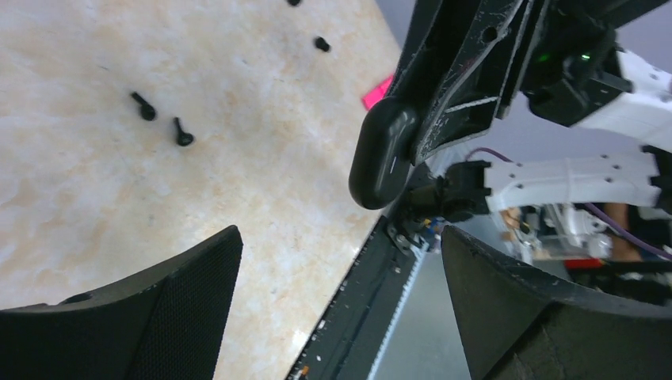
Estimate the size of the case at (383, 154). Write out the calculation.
Real size ≈ 6.3 cm
Edge pixels: (370, 209), (398, 98)
Size in the image = √((398 − 370)² + (209 − 98)²) = 114 px
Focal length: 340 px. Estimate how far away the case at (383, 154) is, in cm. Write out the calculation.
Depth = focal length × real size ÷ size in the image = 340 × 6.3 ÷ 114 = 18.8 cm
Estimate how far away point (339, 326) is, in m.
0.46
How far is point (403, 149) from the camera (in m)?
0.19
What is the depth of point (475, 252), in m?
0.12
